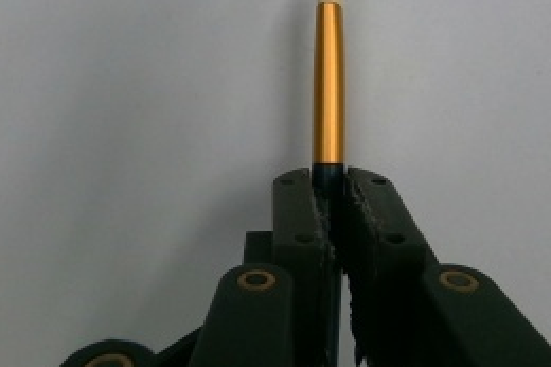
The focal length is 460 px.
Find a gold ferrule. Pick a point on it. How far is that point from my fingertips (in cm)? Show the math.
Where the fingertips would meet: at (327, 209), depth ~ 11.4 cm
Gold ferrule: at (329, 35), depth ~ 9.7 cm
Forward = object depth - fingertip depth = 9.7 - 11.4 = -1.7 cm
Right of the fingertips ~ -0.1 cm
Down from the fingertips ~ -3.8 cm
Distance = sqrt(forward**2 + right**2 + down**2) = sqrt((-1.7)**2 + (-0.1)**2 + (-3.8)**2) = 4.2 cm
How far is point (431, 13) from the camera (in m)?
0.124
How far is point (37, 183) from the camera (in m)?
0.121
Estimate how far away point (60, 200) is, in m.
0.121
